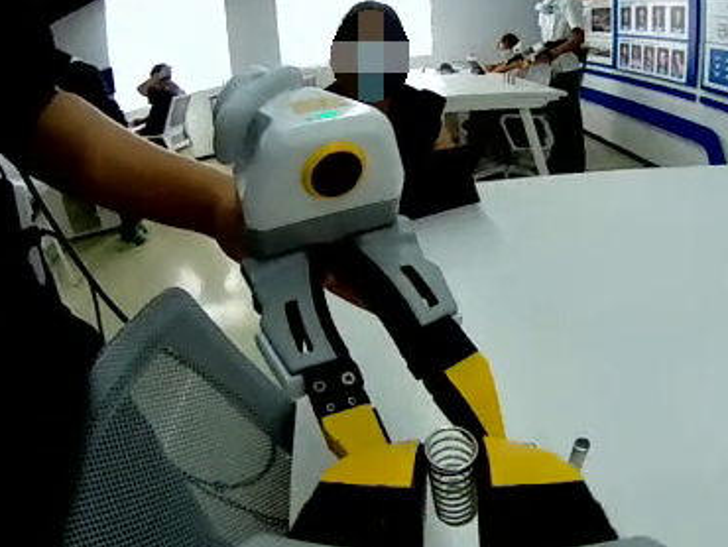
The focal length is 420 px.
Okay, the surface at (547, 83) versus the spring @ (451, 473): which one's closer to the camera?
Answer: spring @ (451, 473)
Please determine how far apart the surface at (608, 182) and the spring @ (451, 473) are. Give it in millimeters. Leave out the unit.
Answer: 855
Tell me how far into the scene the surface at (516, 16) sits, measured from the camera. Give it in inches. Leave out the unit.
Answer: 151.9
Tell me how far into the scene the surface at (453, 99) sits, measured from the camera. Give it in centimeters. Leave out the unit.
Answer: 203.6
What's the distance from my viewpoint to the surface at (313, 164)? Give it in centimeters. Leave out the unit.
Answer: 16.2
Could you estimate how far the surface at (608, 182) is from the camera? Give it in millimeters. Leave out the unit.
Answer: 761
